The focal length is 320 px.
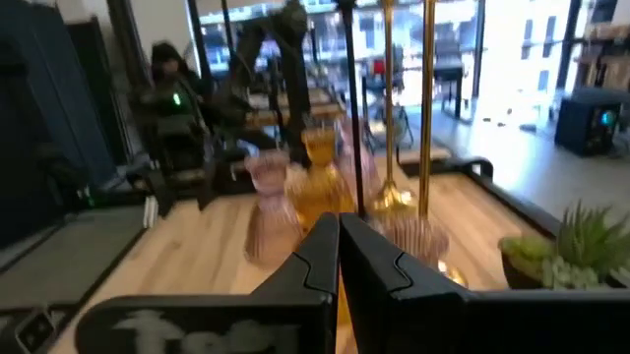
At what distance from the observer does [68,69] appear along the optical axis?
302.7 cm

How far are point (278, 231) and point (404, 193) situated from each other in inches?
6.19

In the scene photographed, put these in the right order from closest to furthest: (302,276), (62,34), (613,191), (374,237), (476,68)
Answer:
(302,276) → (374,237) → (613,191) → (62,34) → (476,68)

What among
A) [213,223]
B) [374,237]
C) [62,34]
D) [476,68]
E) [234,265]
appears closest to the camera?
[374,237]

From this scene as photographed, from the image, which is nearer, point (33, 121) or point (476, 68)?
point (33, 121)

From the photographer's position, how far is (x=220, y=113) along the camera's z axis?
21.76 inches

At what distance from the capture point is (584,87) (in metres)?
3.218

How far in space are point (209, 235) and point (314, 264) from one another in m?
0.605

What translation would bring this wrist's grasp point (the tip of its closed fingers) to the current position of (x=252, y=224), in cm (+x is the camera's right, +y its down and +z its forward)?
(-6.6, 2.7, 18.2)

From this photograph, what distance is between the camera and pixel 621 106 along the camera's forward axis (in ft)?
8.989

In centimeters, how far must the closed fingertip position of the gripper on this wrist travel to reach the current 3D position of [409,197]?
26.8

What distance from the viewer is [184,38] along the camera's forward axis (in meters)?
3.061

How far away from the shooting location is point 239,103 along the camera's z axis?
1.893 feet

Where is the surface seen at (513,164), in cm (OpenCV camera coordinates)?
(182.4, -9.1, 289.8)

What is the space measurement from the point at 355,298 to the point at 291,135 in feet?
2.189

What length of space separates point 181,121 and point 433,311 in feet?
1.577

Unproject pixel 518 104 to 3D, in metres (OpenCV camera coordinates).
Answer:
(2.838, -0.969, 4.395)

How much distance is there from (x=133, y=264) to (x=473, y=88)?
5105mm

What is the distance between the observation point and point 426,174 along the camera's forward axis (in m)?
0.209

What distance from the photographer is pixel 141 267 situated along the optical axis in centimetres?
54.7

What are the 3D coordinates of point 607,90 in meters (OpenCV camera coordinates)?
(2.768, -0.786, 2.978)

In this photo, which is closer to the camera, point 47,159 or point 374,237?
point 374,237

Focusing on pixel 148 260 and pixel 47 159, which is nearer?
pixel 148 260

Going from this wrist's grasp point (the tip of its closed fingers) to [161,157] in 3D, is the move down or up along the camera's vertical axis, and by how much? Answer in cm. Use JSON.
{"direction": "up", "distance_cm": 4.4}

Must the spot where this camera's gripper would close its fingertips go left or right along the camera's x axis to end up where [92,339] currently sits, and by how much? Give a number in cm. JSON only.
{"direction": "left", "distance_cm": 3.4}

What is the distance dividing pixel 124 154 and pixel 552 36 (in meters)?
5.685

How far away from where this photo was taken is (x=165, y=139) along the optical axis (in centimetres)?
47.4
